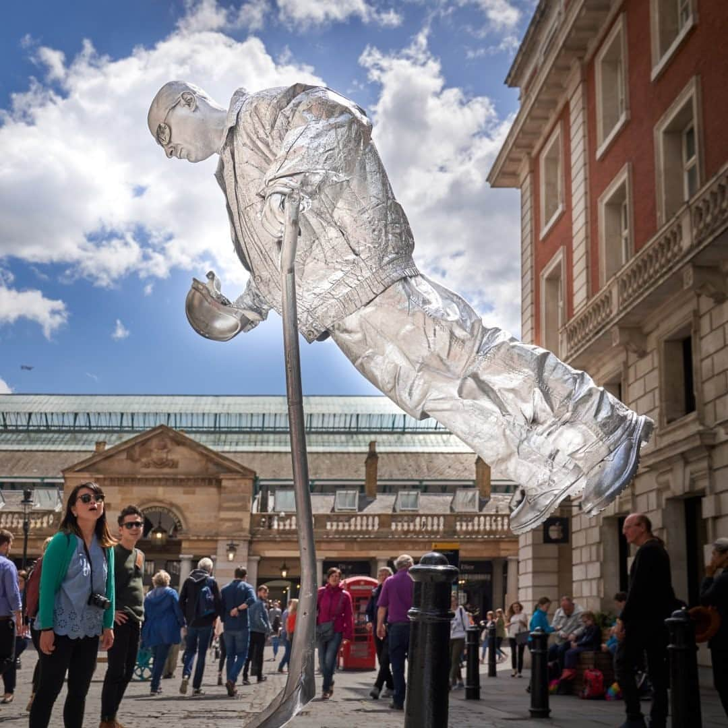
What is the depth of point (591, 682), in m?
11.656
